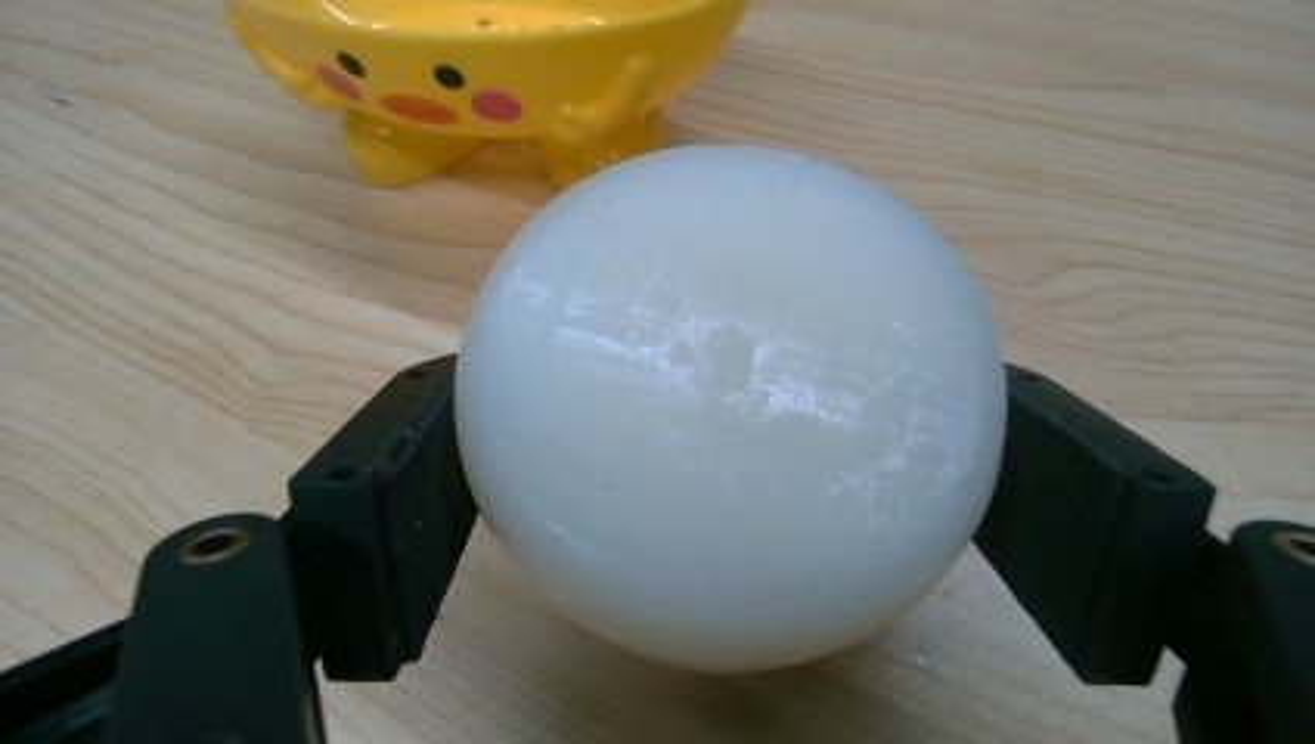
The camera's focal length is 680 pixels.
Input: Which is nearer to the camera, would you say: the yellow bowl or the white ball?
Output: The white ball, it seems.
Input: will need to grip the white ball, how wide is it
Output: I'd say 6.0 cm.
